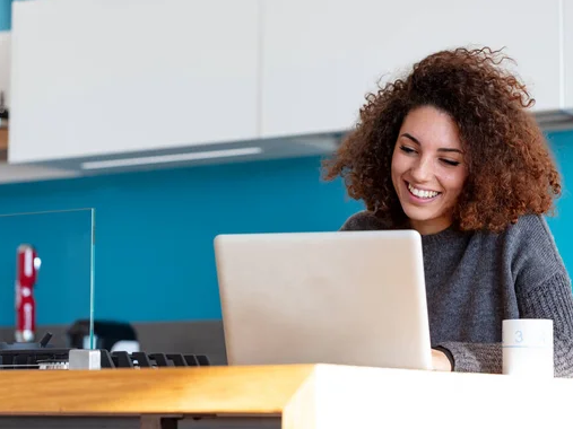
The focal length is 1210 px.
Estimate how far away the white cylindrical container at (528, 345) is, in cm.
171.8
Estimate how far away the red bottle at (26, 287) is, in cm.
234.2
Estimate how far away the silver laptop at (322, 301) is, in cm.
163.3
